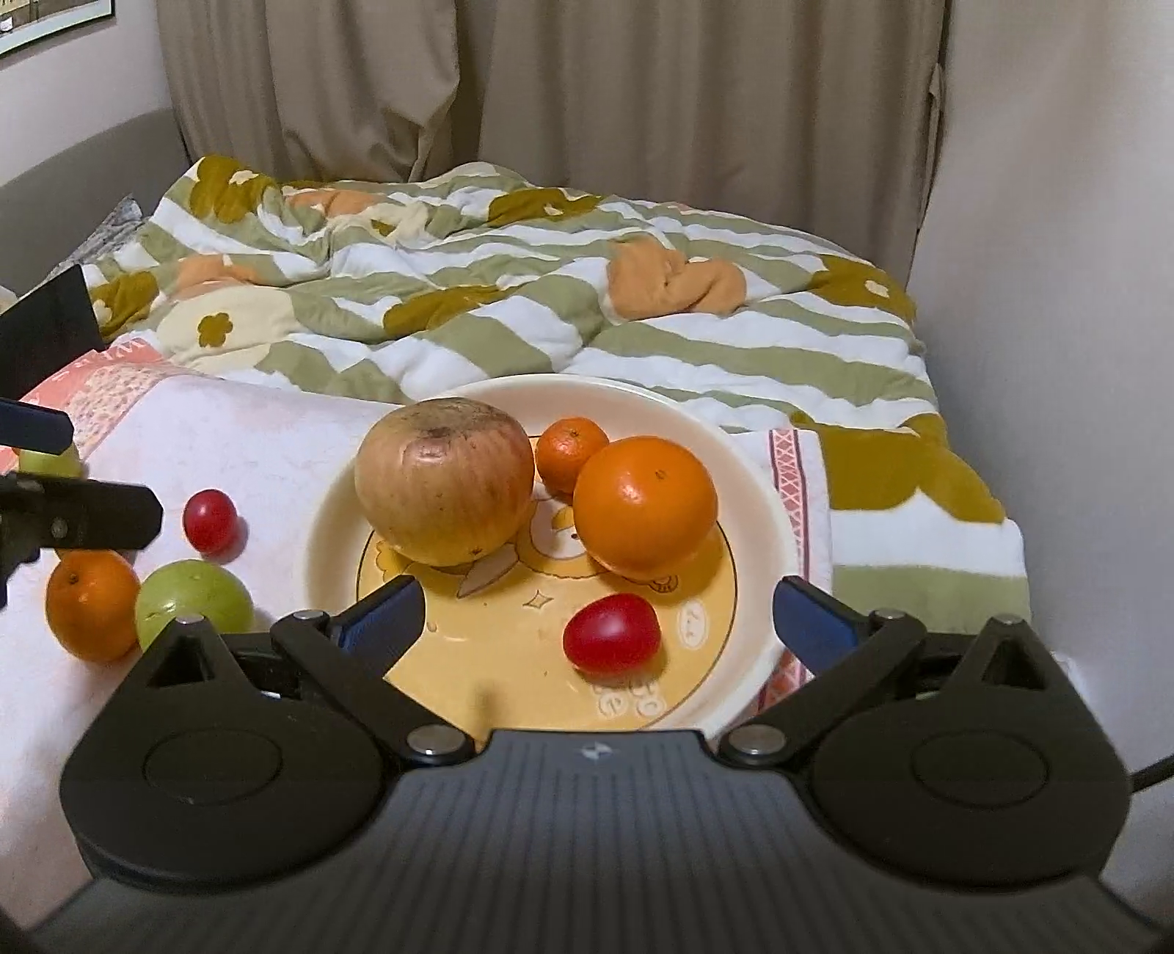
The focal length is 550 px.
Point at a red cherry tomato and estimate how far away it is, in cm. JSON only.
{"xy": [611, 633], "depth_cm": 18.3}
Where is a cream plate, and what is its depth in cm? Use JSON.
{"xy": [752, 478], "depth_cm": 23.3}
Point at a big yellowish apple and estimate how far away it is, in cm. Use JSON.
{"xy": [445, 478], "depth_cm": 18.7}
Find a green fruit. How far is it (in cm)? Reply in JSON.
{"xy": [193, 602], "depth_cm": 15.8}
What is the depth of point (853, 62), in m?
0.884
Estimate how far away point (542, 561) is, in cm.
23.1
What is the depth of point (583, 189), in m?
1.282
